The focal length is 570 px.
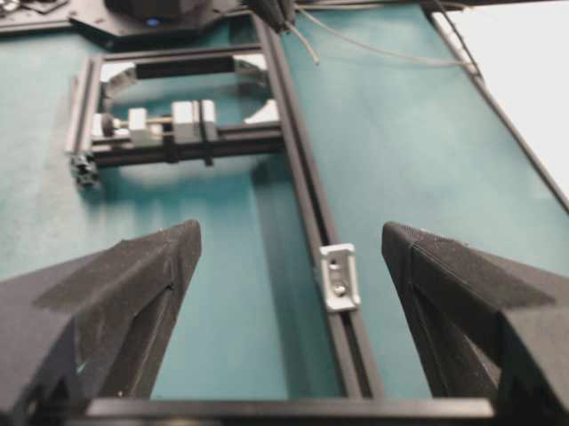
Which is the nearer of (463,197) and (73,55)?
(463,197)

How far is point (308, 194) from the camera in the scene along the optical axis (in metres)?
0.400

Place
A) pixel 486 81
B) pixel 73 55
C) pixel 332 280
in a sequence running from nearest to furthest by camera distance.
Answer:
pixel 332 280
pixel 486 81
pixel 73 55

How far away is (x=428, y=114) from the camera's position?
522 mm

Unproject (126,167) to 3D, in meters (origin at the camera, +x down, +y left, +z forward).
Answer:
(-0.035, 0.124, 0.471)

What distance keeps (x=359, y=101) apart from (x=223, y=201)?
181 millimetres

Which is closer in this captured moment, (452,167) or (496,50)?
(452,167)

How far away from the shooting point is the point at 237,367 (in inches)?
13.41

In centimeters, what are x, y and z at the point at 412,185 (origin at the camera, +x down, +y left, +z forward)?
(-2.0, -11.1, 45.5)

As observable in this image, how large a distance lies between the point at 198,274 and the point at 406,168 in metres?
0.197

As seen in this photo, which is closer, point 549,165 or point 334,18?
point 549,165

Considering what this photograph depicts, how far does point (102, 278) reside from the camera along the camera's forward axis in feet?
0.380

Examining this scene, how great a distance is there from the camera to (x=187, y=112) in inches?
16.95

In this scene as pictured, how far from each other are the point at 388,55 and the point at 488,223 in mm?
249

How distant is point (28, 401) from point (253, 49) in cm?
49.2

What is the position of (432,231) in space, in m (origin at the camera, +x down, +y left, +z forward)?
(0.016, -0.116, 0.419)

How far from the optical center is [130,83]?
20.81 inches

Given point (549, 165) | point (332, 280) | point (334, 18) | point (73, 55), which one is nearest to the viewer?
point (332, 280)

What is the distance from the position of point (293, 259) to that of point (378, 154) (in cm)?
13.7

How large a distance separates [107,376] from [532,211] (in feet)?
1.279

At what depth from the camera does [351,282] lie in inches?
12.97

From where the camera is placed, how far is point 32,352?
90mm

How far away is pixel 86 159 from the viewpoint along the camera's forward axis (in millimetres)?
432
